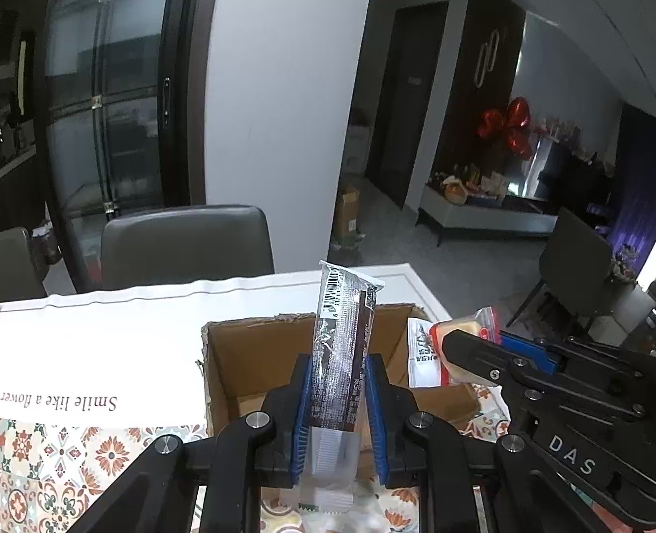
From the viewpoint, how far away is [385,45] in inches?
105.37

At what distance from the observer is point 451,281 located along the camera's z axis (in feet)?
6.403

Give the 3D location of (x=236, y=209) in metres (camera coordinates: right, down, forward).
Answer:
(-0.186, -0.116, 0.593)

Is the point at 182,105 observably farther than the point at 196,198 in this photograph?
No

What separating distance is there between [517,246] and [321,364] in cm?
315.8

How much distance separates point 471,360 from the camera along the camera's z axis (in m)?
0.124

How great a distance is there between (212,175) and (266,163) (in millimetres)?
233

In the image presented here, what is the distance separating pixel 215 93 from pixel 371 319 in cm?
117.4

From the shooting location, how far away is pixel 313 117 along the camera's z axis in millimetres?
1149

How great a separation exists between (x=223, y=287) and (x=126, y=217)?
0.264 metres

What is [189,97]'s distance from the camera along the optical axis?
3.084 feet

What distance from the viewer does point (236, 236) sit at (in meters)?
0.591

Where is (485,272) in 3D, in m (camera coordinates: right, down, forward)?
(1.207, 0.034, 2.119)

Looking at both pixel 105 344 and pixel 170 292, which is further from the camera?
pixel 170 292

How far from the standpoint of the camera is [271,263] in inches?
24.65

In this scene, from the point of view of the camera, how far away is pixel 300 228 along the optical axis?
1446 mm

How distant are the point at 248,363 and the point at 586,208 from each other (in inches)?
155.44

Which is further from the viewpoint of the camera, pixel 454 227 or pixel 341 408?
pixel 454 227

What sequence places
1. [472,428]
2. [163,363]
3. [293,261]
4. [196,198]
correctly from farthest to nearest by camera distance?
[293,261]
[196,198]
[163,363]
[472,428]

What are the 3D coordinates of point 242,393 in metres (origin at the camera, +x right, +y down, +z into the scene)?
(-0.109, 0.160, 0.351)

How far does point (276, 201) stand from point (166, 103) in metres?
0.670

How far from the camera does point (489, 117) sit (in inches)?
78.43

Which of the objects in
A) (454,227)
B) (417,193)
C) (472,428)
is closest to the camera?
(472,428)
